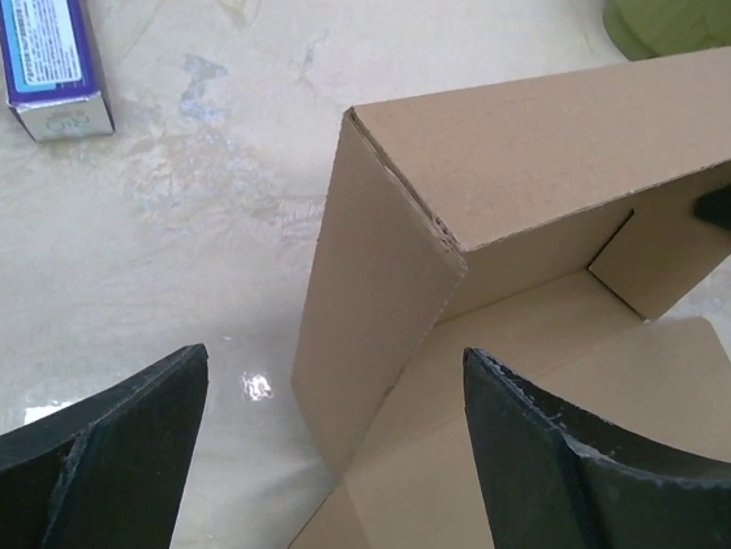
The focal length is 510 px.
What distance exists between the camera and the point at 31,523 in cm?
6.8

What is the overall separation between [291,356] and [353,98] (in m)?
0.21

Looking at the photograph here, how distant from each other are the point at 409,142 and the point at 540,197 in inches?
1.59

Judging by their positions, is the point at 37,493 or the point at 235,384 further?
the point at 235,384

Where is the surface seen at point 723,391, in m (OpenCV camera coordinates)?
(0.268, 0.088, 0.378)

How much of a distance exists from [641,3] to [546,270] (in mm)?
289

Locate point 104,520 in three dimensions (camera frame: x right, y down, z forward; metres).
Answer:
(-0.046, 0.043, 0.087)

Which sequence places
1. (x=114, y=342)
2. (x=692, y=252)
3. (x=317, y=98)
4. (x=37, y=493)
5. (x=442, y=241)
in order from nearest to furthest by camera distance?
(x=37, y=493)
(x=442, y=241)
(x=114, y=342)
(x=692, y=252)
(x=317, y=98)

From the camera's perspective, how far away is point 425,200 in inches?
5.32

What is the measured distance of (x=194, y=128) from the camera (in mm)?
352

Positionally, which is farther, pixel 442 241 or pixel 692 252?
pixel 692 252

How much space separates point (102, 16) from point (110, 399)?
368 millimetres

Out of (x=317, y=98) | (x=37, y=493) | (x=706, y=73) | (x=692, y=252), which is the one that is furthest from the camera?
(x=317, y=98)

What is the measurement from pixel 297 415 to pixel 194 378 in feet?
0.58

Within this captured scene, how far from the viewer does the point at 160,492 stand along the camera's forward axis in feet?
0.37

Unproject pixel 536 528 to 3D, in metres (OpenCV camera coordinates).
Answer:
(0.030, 0.045, 0.089)

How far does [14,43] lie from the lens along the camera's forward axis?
298 mm

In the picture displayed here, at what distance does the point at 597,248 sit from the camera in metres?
0.37

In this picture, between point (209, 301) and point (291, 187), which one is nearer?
point (209, 301)

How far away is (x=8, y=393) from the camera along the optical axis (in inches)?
10.63

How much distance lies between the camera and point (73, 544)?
0.08m

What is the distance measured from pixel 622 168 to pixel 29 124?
1.050 ft

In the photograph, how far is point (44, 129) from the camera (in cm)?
30.9
